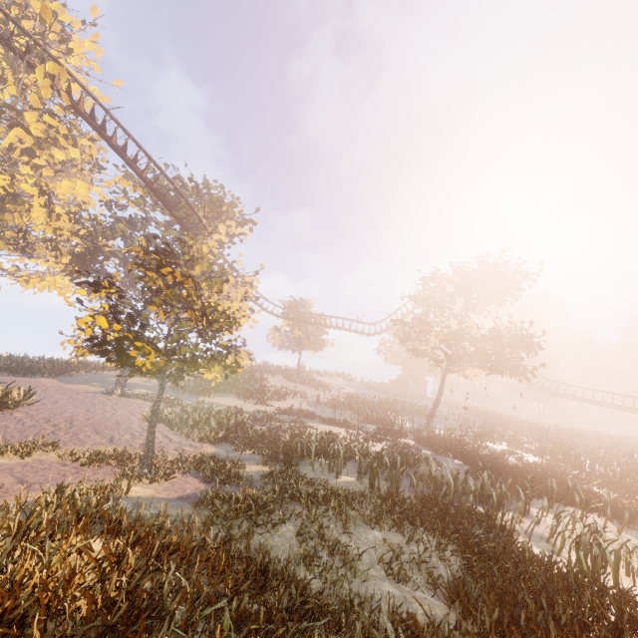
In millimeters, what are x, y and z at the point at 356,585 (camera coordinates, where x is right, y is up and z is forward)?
(633, -4513, 5398)

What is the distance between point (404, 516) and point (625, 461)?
2626cm

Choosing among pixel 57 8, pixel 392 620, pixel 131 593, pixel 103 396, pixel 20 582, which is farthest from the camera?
pixel 57 8

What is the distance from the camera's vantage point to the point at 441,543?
23.9ft

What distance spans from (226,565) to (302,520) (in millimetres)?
2571

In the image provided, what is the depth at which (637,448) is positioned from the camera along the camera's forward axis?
3331 cm

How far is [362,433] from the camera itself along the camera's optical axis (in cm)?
2378

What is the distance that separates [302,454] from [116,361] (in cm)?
853

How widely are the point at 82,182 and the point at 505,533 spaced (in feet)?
128

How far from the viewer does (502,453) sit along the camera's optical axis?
2381cm

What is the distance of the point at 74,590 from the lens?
3.29m

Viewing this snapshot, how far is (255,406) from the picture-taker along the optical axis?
93.2ft

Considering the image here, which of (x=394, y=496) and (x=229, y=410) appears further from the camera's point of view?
(x=229, y=410)

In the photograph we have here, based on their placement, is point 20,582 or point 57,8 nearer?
point 20,582

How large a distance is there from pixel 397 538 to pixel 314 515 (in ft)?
6.60

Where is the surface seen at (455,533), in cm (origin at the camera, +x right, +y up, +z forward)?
(332, -525, 779)

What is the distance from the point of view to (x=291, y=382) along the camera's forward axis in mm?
44750

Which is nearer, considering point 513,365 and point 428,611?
point 428,611

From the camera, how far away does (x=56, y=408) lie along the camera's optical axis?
50.6 feet

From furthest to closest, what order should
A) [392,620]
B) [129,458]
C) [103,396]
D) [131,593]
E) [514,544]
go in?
1. [103,396]
2. [129,458]
3. [514,544]
4. [392,620]
5. [131,593]

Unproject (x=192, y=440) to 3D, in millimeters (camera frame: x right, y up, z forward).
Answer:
(-5485, -5268, 13875)

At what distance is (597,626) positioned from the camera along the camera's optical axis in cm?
436

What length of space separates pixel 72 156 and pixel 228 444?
30.9m
